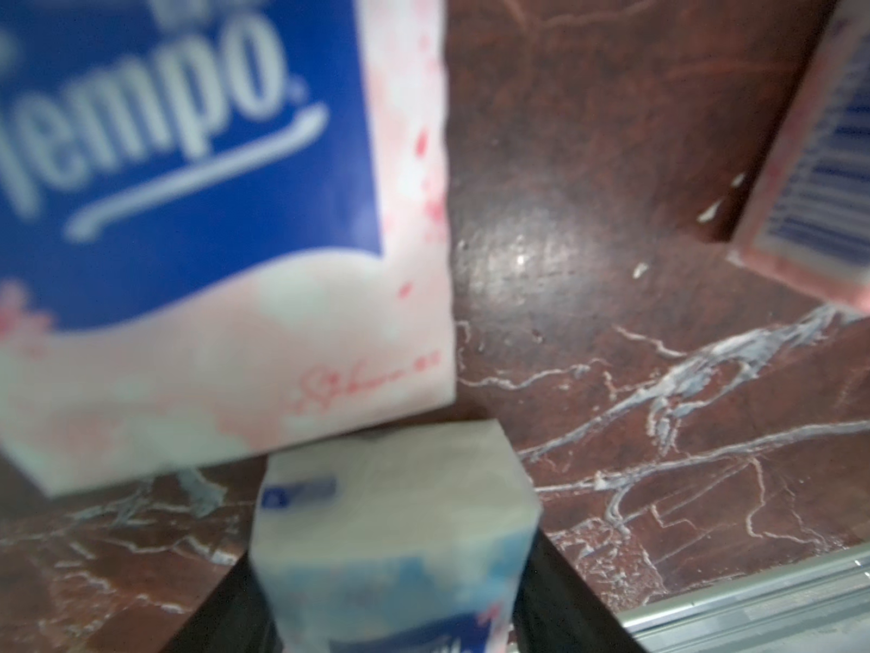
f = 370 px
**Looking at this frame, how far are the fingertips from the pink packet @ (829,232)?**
~10.0 cm

